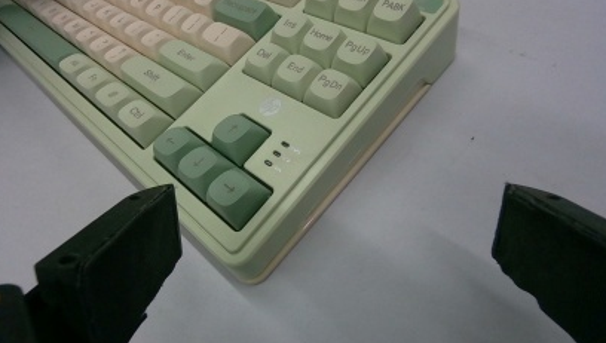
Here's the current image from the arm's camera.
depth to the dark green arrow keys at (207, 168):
12cm
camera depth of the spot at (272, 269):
12cm
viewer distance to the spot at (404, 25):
14cm
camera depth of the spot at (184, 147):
13cm
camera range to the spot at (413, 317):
11cm
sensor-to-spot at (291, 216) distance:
12cm
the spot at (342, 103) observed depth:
13cm
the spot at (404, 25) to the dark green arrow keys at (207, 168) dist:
10cm
